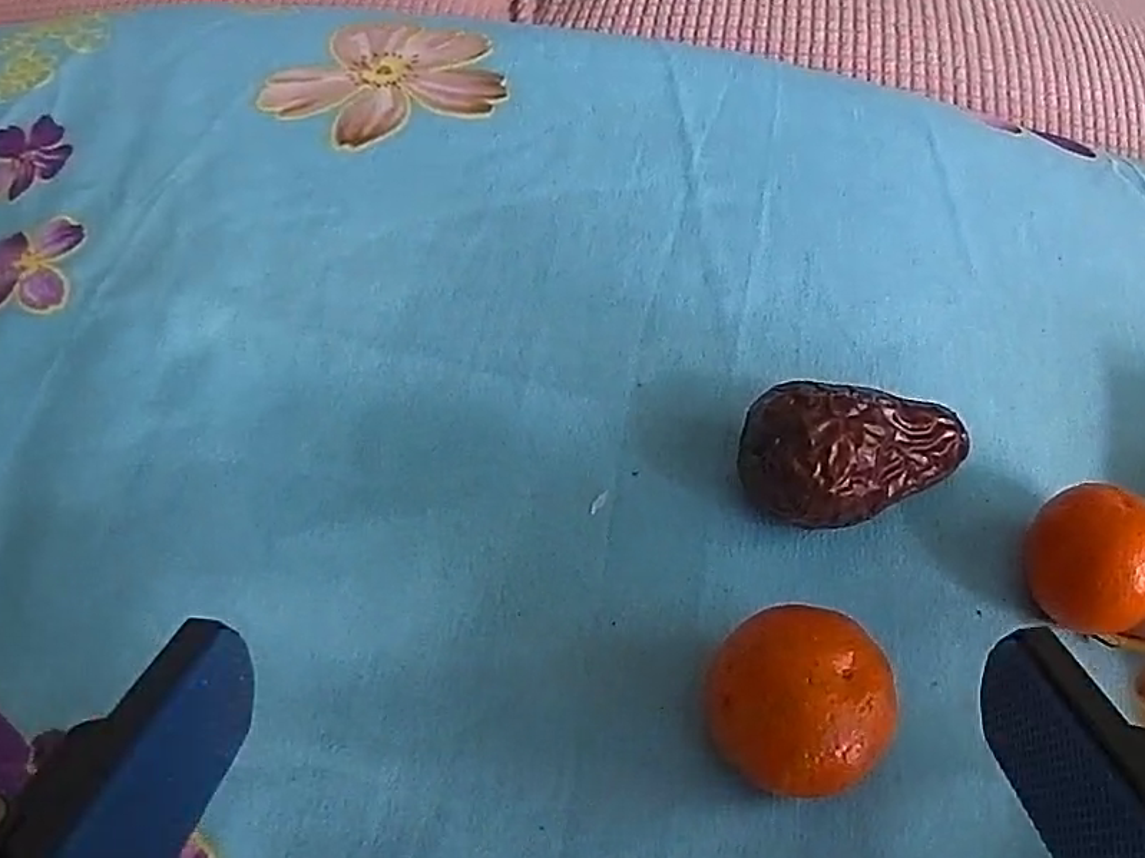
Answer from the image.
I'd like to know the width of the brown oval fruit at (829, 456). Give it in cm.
~2.9 centimetres
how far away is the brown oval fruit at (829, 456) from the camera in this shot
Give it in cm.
~17.6 centimetres
